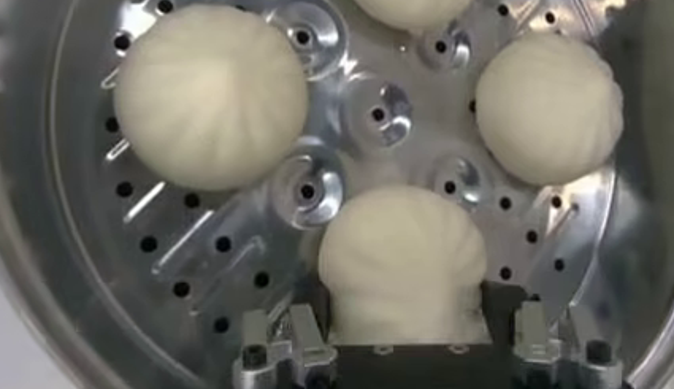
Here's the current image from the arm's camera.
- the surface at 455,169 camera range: 26 cm.
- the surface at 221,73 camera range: 19 cm.
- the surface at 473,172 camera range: 26 cm.
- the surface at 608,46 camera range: 27 cm.
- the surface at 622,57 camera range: 26 cm.
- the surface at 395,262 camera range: 23 cm.
